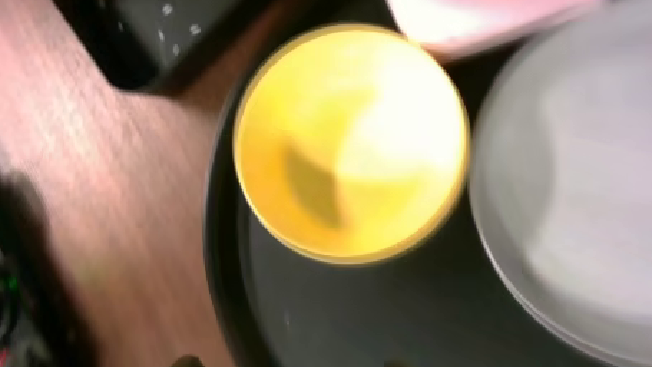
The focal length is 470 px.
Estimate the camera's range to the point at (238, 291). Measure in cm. 29.5
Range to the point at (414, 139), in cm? 27.1
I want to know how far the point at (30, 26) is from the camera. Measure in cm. 36.2
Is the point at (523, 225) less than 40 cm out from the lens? yes
